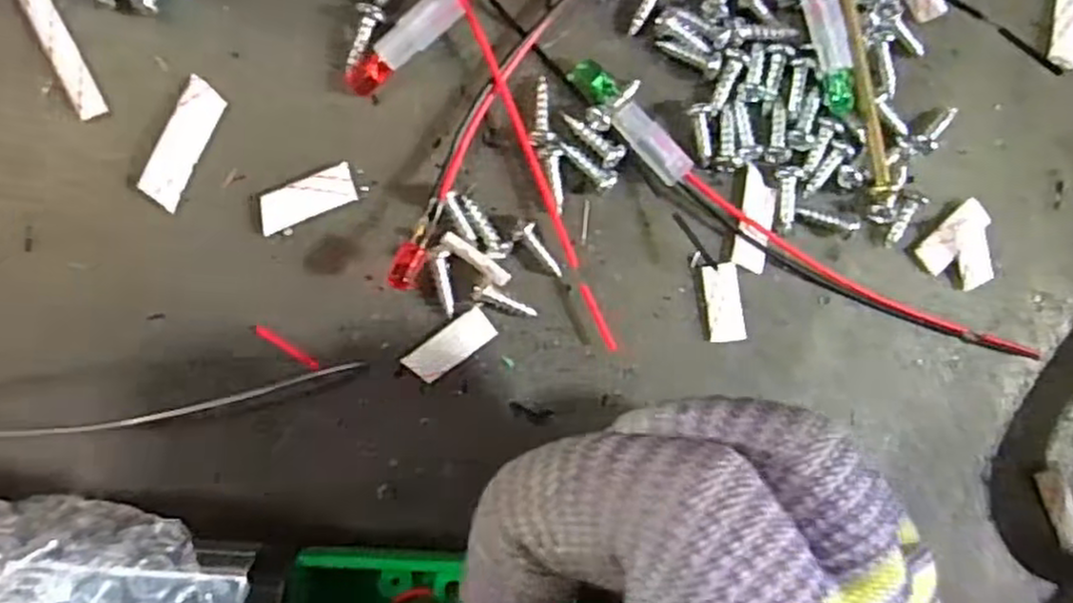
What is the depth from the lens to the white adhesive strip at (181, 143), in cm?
14.0
